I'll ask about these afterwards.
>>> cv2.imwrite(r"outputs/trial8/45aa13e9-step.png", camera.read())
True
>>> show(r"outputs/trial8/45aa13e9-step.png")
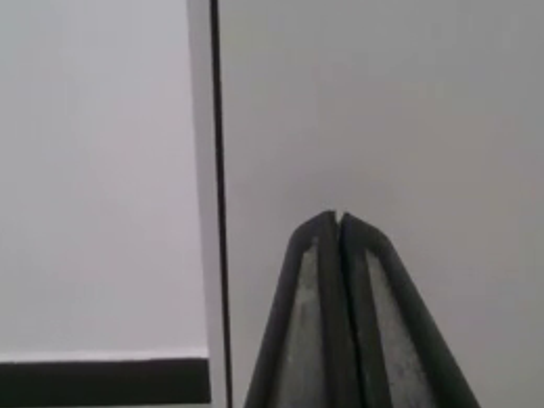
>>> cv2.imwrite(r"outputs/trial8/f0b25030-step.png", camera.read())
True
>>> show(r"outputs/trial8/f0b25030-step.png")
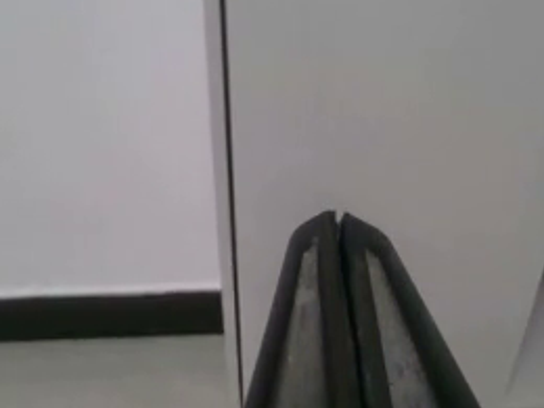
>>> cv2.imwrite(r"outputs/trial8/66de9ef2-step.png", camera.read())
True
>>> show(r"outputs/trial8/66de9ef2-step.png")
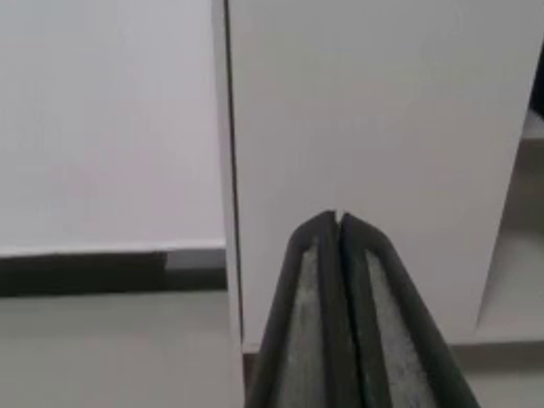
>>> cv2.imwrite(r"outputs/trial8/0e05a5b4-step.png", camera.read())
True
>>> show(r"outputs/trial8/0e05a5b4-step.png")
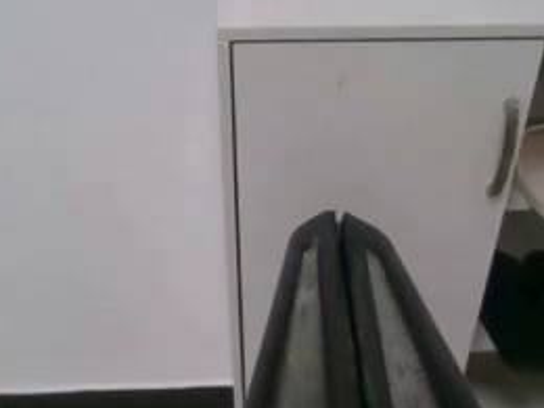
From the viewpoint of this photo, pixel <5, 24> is 754 mm away.
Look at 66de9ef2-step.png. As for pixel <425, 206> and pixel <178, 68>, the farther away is pixel <178, 68>.
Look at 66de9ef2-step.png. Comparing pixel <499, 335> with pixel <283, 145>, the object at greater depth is pixel <499, 335>.
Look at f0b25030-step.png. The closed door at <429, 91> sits 424 mm from the camera.
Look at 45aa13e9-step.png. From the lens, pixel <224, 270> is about 324 mm away.
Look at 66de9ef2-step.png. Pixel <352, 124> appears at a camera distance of 540 mm.
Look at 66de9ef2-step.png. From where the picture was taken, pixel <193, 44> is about 771 mm away.
